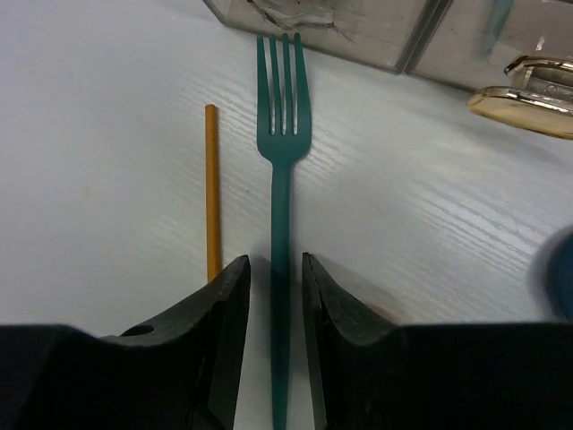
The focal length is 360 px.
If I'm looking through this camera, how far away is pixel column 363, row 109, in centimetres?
14.2 cm

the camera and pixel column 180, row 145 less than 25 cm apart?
yes

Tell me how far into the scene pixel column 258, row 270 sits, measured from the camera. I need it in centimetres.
15.3 cm

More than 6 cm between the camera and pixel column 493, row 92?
yes

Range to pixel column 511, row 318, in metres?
0.140 m

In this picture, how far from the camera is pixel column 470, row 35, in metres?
0.096 m

